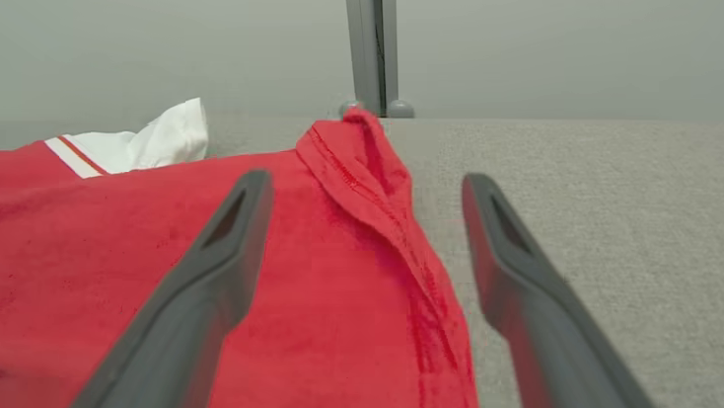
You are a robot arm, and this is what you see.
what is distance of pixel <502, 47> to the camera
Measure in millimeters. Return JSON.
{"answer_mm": 600}
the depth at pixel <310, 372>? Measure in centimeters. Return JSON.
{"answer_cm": 20.6}
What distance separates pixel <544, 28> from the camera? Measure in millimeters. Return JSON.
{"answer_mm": 575}
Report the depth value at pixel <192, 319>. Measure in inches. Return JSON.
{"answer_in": 2.9}
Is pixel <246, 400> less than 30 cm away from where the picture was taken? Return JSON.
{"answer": true}
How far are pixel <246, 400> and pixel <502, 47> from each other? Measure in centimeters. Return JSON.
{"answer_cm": 53.9}
